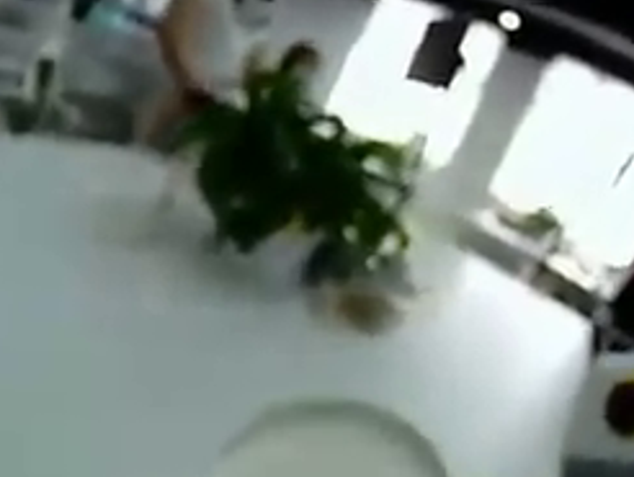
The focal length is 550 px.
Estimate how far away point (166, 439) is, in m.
0.43
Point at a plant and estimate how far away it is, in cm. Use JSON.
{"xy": [279, 166], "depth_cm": 71.7}
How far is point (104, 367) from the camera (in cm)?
48.3
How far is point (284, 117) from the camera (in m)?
0.77
